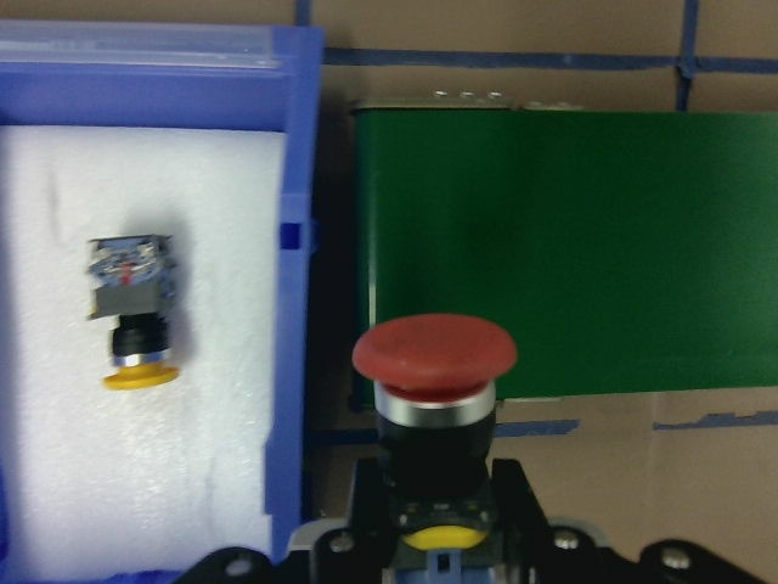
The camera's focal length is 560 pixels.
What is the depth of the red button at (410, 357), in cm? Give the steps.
Actual size ≈ 3.9 cm
Endpoints: (353, 357), (516, 357)
Apparent size = 516 - 353 = 163 px
Distance from the camera = focal length * actual size / apparent size = 560 * 3.9 / 163 = 13.4 cm
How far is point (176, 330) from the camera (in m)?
0.323
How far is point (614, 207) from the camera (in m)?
0.294
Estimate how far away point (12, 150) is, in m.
0.307
